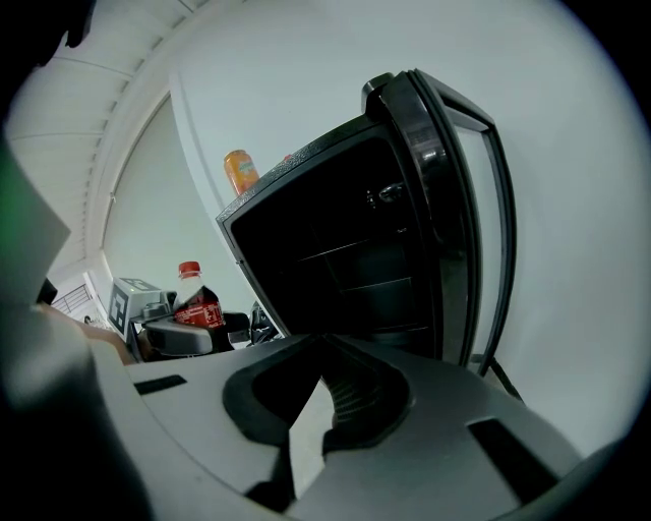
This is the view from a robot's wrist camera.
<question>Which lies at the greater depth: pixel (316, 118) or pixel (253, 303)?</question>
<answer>Pixel (253, 303).</answer>
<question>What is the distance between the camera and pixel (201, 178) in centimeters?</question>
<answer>62.7cm.</answer>
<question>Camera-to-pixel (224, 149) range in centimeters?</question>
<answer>56.5cm.</answer>
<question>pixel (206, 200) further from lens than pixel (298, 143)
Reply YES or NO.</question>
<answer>YES.</answer>
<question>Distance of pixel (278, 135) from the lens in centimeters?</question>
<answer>53.2cm.</answer>
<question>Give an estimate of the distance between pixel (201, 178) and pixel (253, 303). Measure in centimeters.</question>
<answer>84.9cm.</answer>
